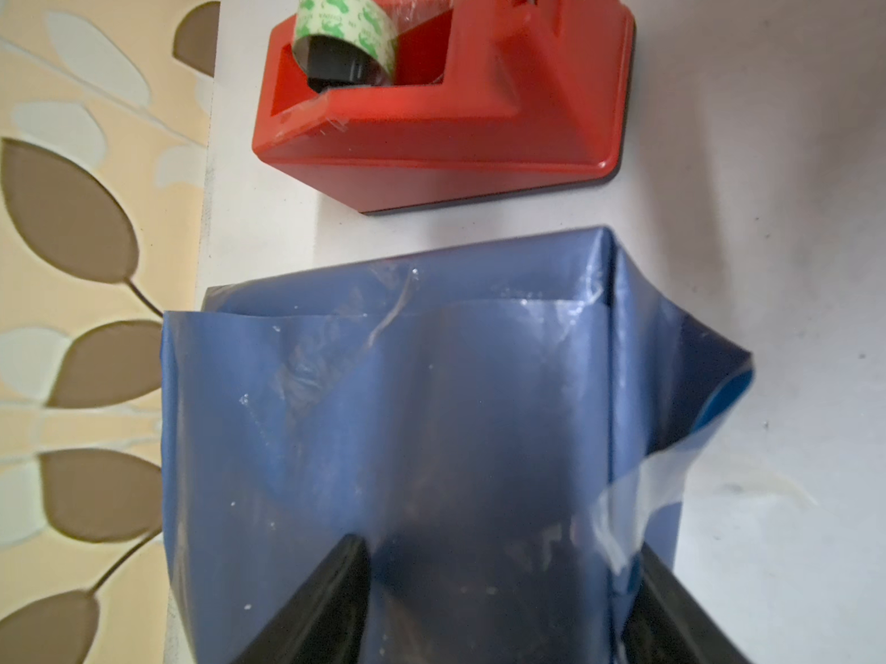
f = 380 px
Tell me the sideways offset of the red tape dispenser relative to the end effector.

I'd say 14 mm left.

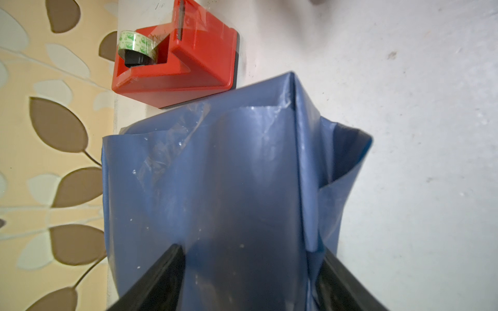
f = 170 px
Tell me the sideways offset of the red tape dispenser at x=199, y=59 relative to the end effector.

I'd say 43 mm left.

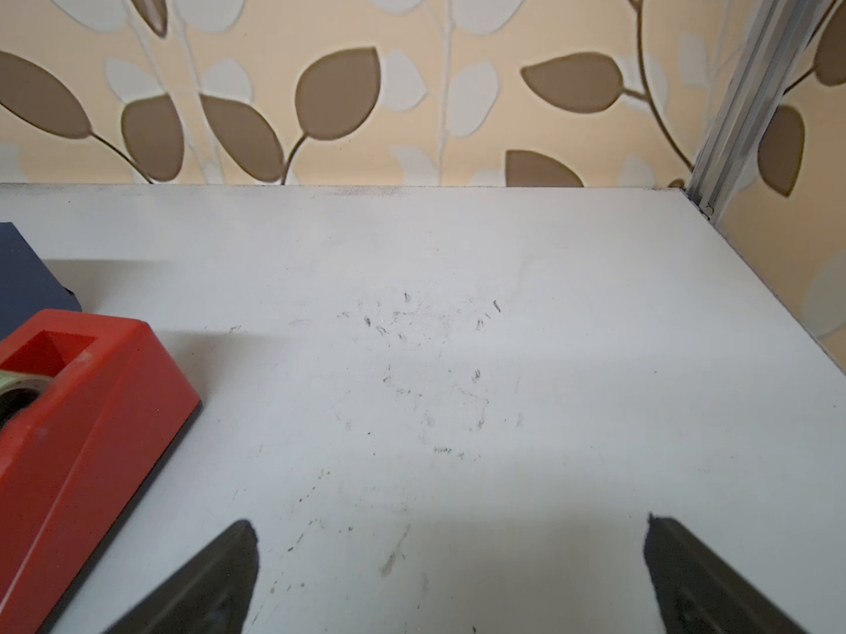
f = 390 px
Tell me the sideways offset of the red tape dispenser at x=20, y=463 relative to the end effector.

I'd say 162 mm left.

